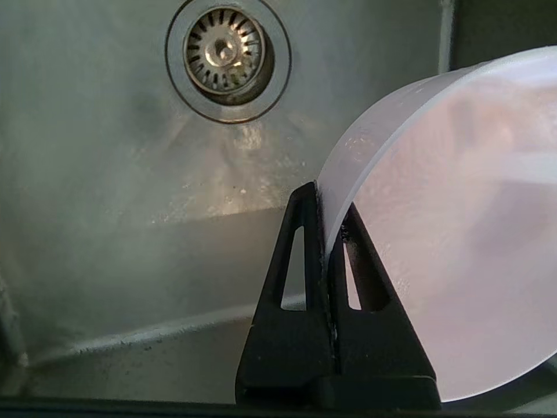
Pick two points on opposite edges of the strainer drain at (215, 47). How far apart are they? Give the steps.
Actual span ≈ 6.9 cm
Endpoints: (190, 31), (257, 73)
Apparent span = √((257 − 190)² + (73 − 31)²) = 79 px
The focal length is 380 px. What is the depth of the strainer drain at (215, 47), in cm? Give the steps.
Depth = focal length × actual span ÷ apparent span = 380 × 6.9 ÷ 79 = 33.2 cm
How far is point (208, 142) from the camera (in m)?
0.36
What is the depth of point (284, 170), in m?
0.38
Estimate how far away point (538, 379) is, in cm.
32.3
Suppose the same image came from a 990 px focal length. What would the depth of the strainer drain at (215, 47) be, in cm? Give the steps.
Depth = focal length × actual span ÷ apparent span = 990 × 6.9 ÷ 79 = 86.5 cm
